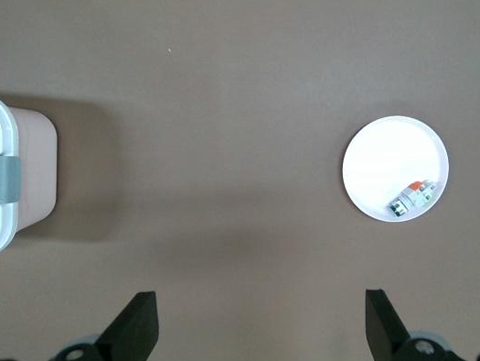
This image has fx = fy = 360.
Which side is the white box at (9, 176) on compared to the white plate at (384, 162) in the image, right or left?
[a] left
[b] right
a
Does the white plate at (384, 162) have a width smaller than 44 cm?
[a] Yes
[b] No
a
